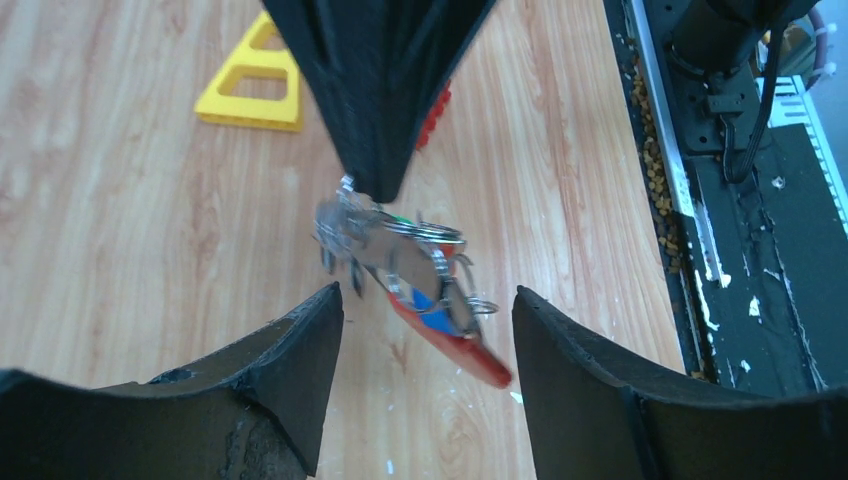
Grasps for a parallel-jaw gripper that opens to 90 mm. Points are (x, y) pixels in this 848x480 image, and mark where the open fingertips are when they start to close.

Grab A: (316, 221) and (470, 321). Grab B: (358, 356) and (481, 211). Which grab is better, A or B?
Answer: B

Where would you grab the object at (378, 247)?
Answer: [[366, 333], [470, 226]]

